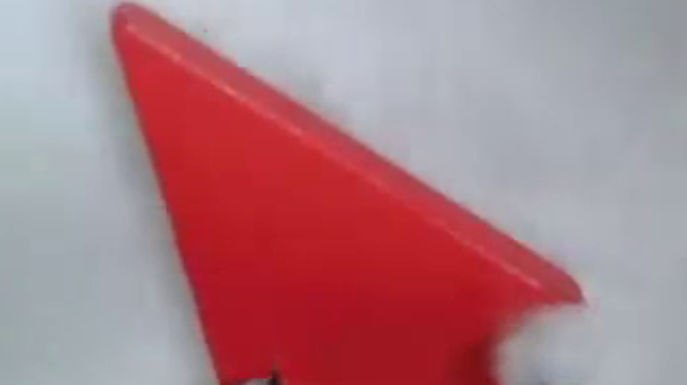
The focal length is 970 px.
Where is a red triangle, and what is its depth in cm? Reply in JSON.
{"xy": [338, 277], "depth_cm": 12.1}
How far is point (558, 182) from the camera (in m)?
0.126
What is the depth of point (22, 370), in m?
0.139
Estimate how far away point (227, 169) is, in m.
0.116
